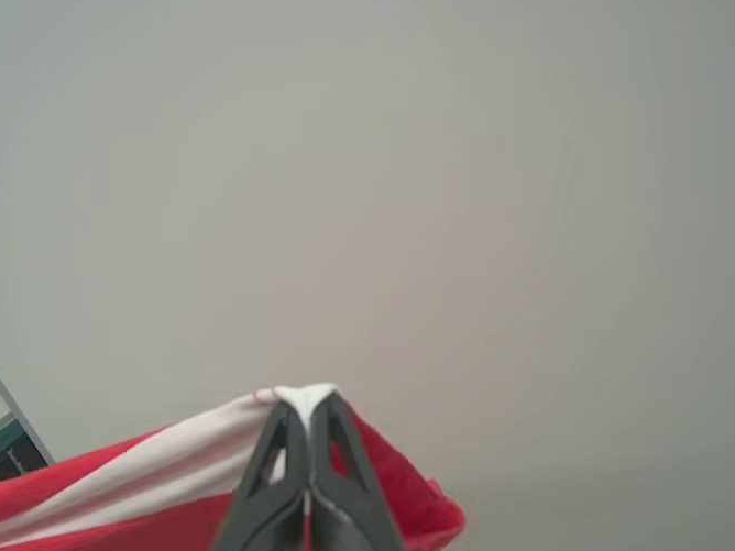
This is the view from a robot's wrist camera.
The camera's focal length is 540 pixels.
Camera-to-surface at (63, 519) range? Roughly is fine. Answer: 12 cm
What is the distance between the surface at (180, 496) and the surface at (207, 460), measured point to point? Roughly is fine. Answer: 1 cm
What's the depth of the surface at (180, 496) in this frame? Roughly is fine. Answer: 12 cm
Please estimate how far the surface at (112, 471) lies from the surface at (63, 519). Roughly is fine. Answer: 2 cm
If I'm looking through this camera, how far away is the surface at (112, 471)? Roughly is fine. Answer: 12 cm
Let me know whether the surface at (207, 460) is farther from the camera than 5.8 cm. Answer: yep
